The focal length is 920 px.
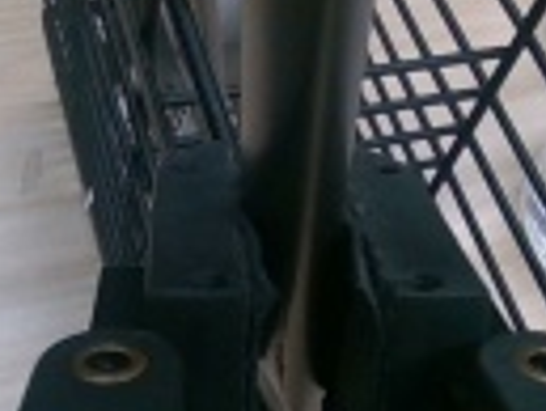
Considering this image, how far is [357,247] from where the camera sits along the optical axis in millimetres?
89

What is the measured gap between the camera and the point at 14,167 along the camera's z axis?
0.278 metres

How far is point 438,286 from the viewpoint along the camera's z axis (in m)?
0.082

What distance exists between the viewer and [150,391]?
0.069m

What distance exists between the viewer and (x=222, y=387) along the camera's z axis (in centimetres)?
8.0

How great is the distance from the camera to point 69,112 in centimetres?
26.8

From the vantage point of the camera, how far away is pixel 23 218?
269 millimetres

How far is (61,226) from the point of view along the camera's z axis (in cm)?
27.1
